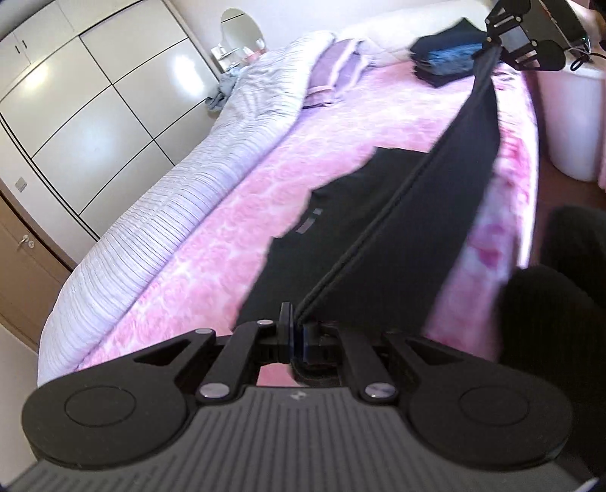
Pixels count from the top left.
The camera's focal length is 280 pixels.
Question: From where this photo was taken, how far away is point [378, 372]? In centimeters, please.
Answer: about 7.0 cm

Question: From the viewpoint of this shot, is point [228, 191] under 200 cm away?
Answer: yes

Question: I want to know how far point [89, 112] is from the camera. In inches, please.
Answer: about 59.8 in

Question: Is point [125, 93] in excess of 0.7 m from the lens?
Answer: yes

